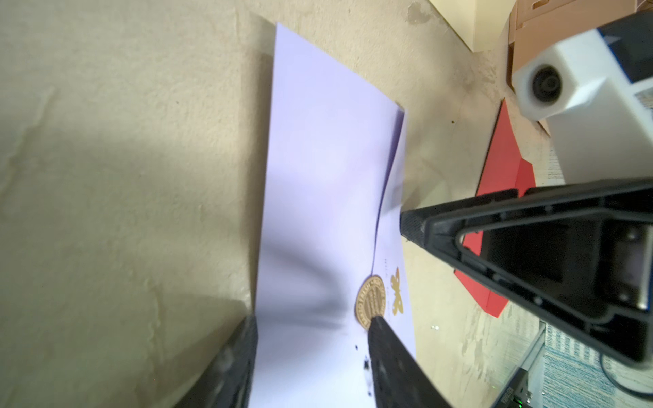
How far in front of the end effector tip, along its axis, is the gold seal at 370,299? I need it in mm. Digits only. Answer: 39
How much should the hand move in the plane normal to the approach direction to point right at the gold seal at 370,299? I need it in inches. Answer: right by 1.4 / down by 1.2
